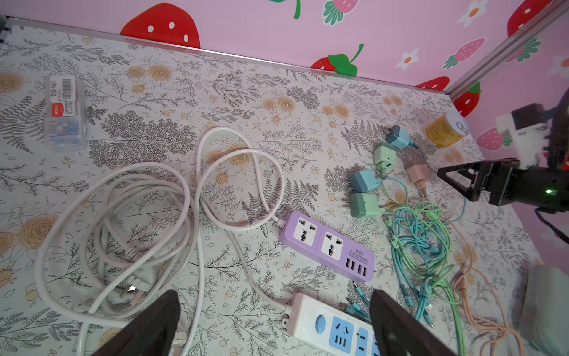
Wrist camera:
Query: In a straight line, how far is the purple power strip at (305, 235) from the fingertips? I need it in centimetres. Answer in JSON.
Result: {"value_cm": 22.9}
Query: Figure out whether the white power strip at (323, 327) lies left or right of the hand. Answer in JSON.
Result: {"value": "right"}
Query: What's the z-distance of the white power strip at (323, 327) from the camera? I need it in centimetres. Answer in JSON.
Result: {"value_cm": 27.3}
